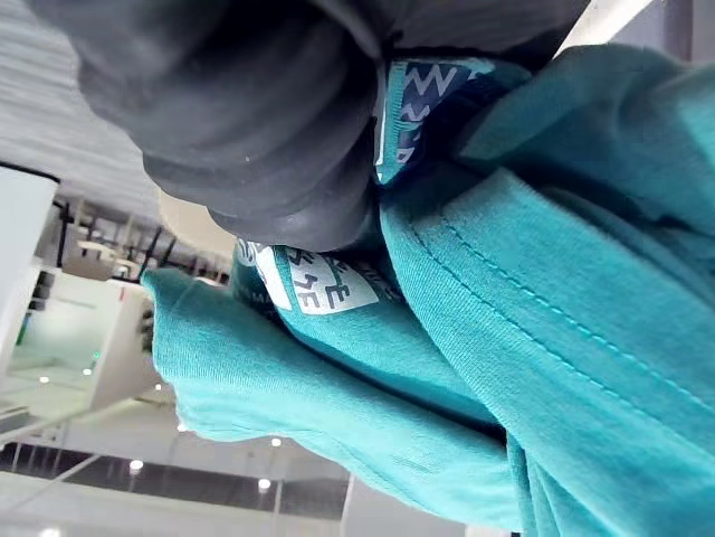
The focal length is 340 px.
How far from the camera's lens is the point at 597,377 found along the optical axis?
6.2 cm

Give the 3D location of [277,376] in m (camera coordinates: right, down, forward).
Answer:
(-0.017, 0.023, 0.082)

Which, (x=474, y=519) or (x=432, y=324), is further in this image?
(x=474, y=519)

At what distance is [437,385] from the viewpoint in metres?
0.08

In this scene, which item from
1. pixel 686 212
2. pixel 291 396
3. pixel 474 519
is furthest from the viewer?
pixel 474 519

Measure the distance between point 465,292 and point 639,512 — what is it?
51 mm

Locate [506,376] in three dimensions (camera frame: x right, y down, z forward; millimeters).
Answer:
(31, 19, 66)

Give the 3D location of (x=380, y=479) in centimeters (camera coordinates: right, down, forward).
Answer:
(1.0, 6.3, 10.8)

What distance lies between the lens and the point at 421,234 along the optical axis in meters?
0.07

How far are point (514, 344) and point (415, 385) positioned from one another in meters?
0.03

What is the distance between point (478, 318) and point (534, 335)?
0.035ft

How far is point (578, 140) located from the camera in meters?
0.06

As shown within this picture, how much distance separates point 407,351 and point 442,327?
0.01 metres

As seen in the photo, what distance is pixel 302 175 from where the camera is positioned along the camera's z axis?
0.07 m

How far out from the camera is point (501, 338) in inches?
2.56

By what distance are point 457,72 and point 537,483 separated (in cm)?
8.8

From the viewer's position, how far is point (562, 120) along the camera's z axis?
0.216ft

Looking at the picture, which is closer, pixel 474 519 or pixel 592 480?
pixel 592 480

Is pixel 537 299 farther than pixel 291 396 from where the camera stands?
No

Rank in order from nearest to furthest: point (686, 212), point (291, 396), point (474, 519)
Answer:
1. point (686, 212)
2. point (291, 396)
3. point (474, 519)

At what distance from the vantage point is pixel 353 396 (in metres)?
0.08

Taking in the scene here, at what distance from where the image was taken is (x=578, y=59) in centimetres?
6.9

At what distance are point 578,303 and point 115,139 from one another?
72.77 inches
